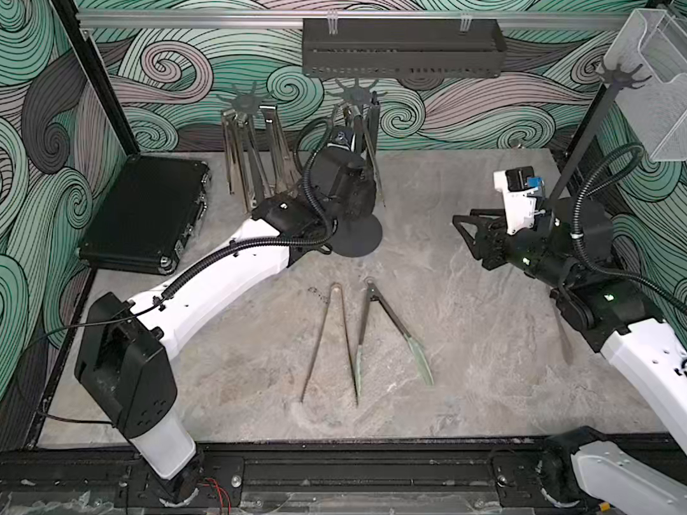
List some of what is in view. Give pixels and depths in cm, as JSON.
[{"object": "steel tongs", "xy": [235, 120], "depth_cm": 73.2}, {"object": "black tipped tongs", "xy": [373, 109], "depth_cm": 78.2}, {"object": "aluminium rail", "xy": [89, 21], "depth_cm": 96.5}, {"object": "green tipped tongs", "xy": [371, 291], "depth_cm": 96.4}]
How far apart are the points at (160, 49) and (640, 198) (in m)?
1.13
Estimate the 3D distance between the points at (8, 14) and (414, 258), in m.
0.90
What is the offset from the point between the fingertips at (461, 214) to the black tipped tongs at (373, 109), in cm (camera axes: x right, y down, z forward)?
-14.0, -17.7, 3.6
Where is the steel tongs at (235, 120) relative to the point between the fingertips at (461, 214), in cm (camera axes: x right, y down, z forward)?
-36.3, -15.0, -1.5
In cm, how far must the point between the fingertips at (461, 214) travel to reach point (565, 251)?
19.7
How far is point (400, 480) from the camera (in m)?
0.76
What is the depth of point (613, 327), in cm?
50.5
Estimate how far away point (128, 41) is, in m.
1.03
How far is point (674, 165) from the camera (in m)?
0.92
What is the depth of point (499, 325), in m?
0.93
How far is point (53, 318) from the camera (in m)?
0.94
